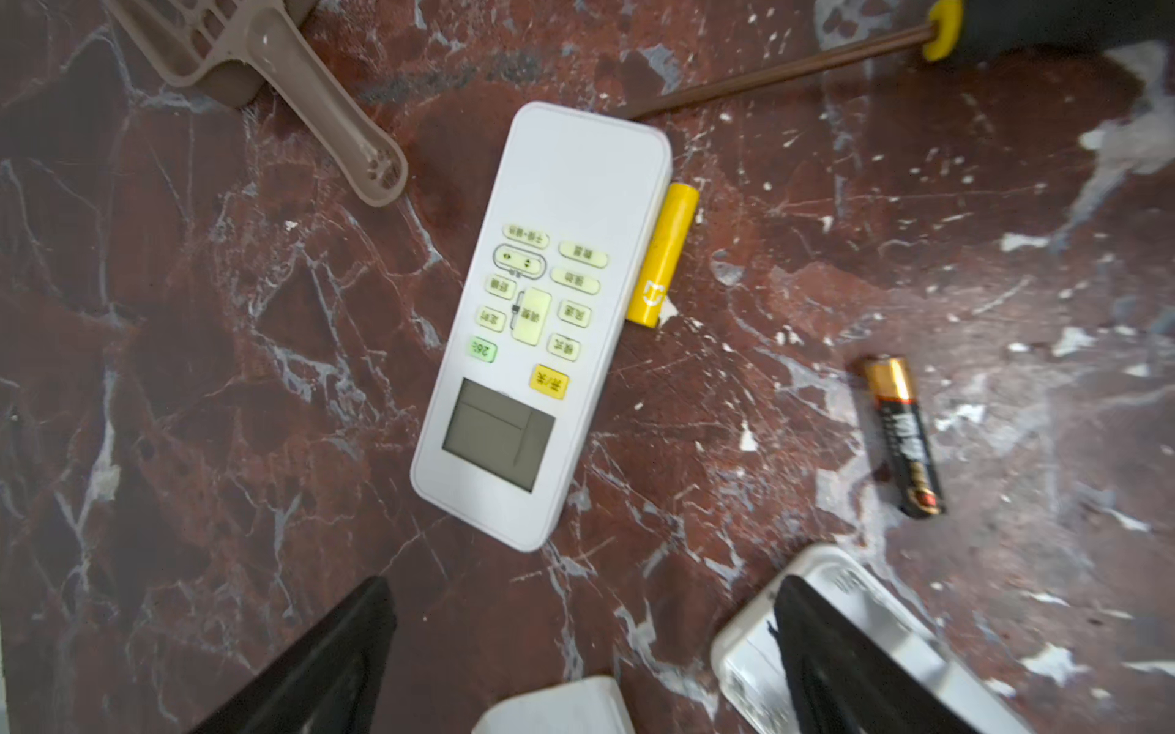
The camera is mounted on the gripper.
so where's the white remote relative to the camera? x, y, z please, in cm, axes x right, y down, z forward.
-0.1, -5.3, 13.0
